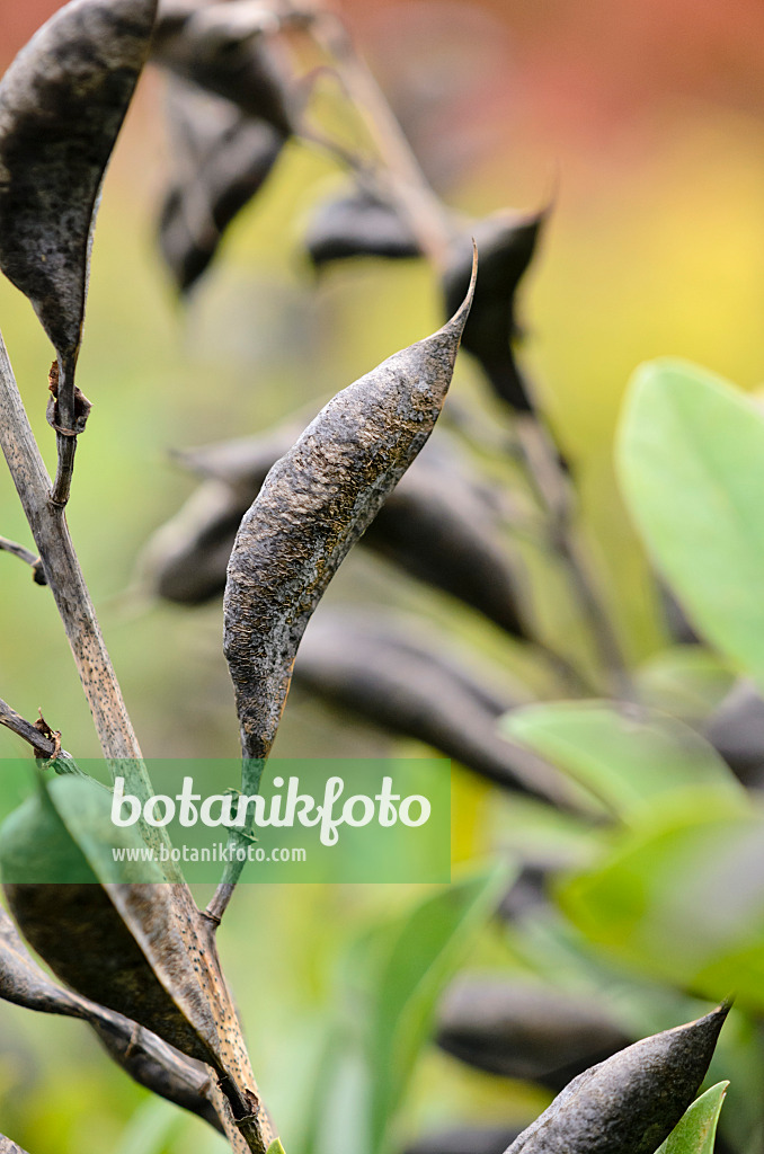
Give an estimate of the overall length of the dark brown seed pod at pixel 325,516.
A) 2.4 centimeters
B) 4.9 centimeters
B
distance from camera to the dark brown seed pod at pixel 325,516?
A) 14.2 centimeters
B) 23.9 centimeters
A
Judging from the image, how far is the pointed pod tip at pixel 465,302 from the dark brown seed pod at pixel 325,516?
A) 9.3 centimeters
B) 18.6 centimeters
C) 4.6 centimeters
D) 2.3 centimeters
D
